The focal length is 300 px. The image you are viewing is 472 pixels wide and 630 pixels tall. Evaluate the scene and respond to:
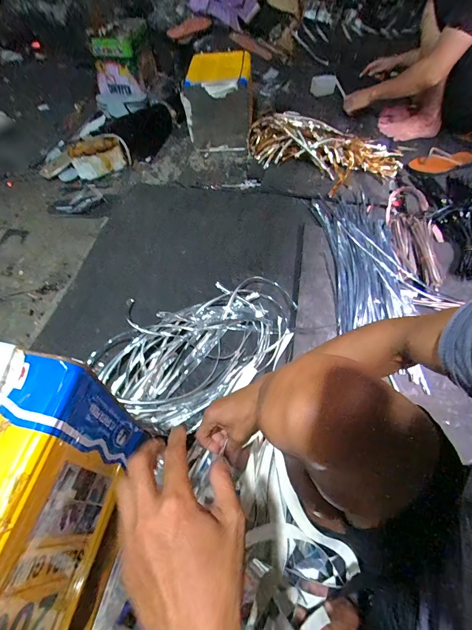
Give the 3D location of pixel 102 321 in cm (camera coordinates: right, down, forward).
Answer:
(-36.3, 1.9, 80.2)

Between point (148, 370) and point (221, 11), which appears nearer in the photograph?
point (148, 370)

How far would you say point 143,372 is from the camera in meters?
0.711

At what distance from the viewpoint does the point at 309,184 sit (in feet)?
3.390

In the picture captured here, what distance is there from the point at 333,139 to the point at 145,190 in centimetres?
70.9

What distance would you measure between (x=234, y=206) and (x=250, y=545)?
35.48 inches

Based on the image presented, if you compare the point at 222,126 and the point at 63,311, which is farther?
the point at 222,126

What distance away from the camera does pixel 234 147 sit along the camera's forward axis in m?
1.231

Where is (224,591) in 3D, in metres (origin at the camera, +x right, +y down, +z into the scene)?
(-0.008, 0.182, 0.195)

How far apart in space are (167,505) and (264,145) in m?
1.269

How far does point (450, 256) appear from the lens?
838mm

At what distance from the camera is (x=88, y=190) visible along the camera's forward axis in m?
1.099

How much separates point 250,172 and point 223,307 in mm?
622

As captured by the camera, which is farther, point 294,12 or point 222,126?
point 294,12

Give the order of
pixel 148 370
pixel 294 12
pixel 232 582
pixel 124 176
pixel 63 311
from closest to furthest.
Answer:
pixel 232 582 → pixel 148 370 → pixel 63 311 → pixel 124 176 → pixel 294 12

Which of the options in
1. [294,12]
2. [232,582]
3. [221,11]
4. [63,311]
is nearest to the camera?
[232,582]

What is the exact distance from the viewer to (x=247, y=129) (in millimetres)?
1205

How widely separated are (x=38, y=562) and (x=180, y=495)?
0.455 feet

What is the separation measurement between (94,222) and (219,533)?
1.044m

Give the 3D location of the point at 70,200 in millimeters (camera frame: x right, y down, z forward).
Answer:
(-609, -420, 1086)

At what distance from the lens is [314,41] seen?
1795mm

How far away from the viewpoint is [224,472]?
10.43 inches

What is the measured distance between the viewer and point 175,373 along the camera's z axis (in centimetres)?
73.8
